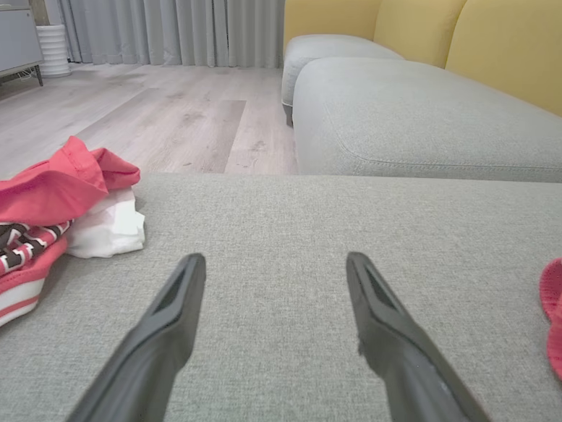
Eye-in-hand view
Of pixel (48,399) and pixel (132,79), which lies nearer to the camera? Pixel (48,399)
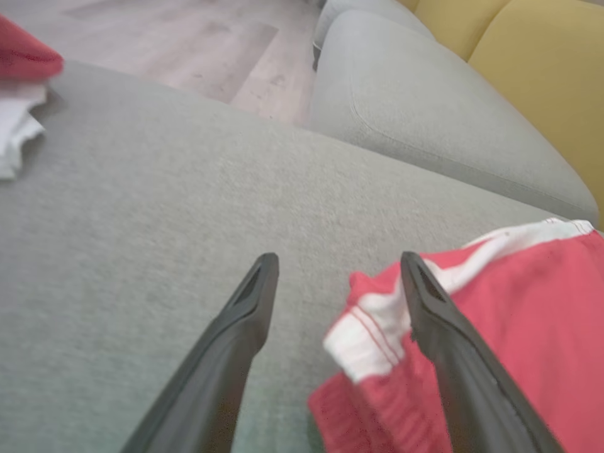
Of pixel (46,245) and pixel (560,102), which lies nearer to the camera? Pixel (46,245)
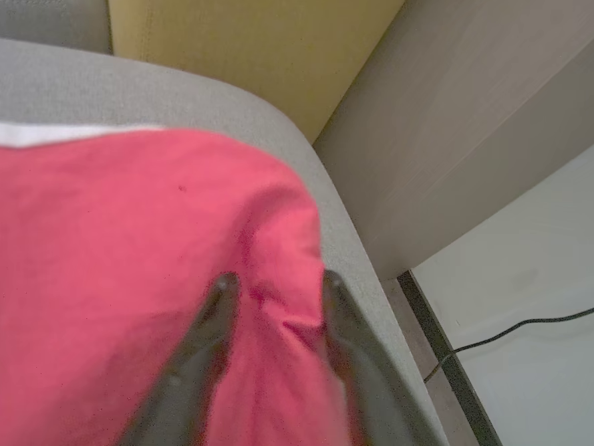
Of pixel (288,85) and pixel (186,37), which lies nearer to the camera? Pixel (186,37)
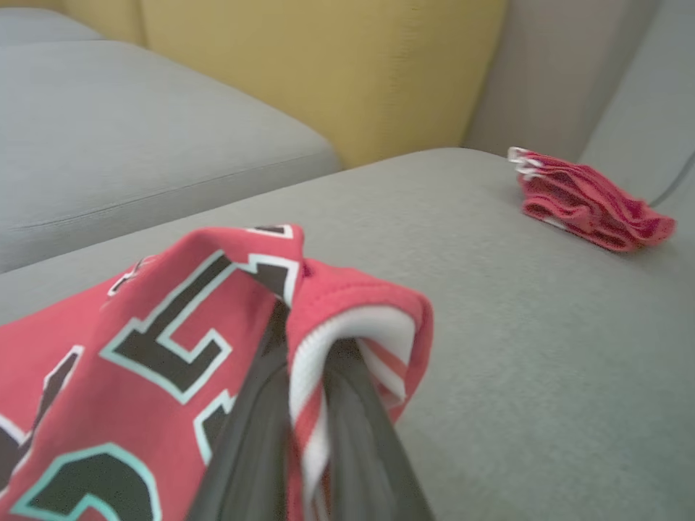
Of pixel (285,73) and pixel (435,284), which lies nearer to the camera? Pixel (435,284)
